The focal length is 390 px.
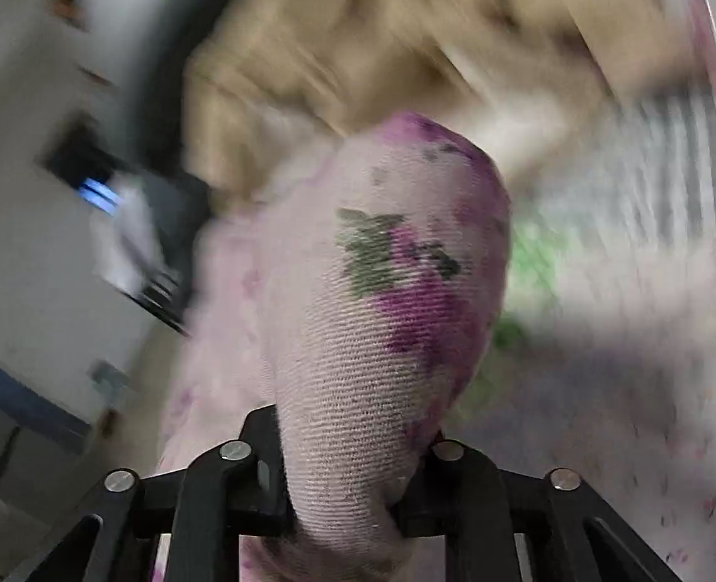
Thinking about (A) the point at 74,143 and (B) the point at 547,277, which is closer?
(B) the point at 547,277

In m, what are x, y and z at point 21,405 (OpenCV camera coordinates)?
(-2.360, 0.855, 1.877)

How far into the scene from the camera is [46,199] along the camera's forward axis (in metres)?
2.19

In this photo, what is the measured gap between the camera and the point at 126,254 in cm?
90.1

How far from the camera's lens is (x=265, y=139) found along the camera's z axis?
60.9cm

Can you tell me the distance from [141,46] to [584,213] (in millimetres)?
848

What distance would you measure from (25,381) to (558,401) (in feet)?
10.50

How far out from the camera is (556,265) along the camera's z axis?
30.8 centimetres

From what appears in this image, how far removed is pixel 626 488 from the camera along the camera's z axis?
7.06 inches

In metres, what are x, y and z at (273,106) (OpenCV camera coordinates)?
(-0.140, -0.309, 0.587)

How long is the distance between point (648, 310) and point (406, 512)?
0.25 m

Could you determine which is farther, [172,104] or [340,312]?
[172,104]

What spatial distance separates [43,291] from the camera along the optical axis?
7.295 feet

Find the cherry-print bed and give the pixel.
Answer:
[688, 402]

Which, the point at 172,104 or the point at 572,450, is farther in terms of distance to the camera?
the point at 172,104

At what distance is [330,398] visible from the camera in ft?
0.24

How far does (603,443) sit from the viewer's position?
0.726 feet

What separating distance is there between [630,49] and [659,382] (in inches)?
12.46
